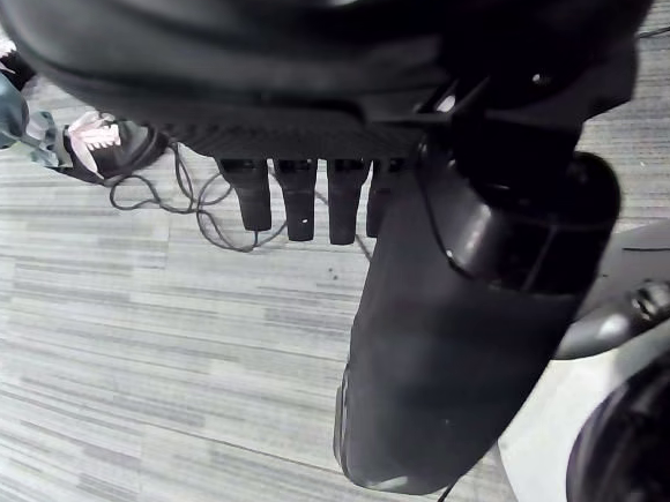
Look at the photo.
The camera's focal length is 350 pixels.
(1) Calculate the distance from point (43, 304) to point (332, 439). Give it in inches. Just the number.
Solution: 31
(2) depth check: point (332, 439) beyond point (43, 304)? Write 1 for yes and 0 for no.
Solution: 0
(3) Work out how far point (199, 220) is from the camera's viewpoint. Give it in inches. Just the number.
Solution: 30
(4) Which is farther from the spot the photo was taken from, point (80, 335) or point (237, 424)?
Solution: point (80, 335)
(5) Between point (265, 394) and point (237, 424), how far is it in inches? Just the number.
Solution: 3
